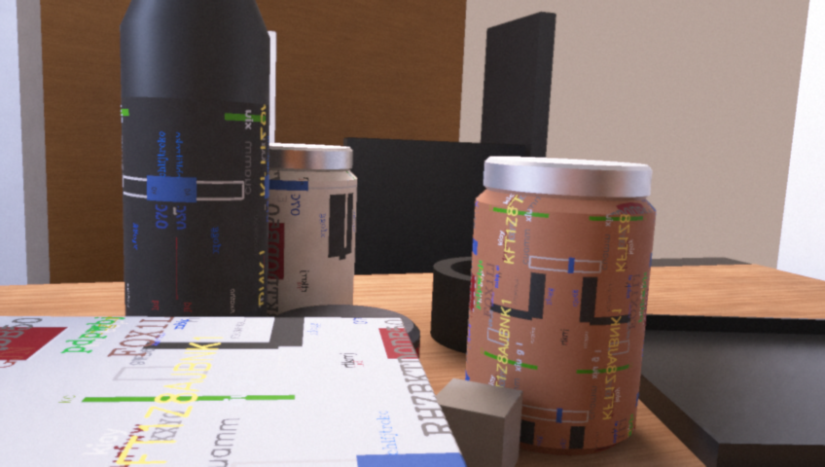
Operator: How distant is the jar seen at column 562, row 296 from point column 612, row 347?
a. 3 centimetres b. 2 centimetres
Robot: a
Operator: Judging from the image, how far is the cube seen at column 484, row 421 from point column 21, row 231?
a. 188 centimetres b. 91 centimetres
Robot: a
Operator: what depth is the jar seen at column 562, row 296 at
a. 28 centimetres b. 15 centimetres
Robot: a
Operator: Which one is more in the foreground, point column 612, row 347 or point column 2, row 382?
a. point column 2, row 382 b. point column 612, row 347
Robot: a
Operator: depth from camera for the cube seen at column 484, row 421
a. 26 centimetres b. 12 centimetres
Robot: a
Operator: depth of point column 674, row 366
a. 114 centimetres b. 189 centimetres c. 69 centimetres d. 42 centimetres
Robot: d
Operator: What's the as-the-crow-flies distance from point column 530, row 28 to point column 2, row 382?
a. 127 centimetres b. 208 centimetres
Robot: b
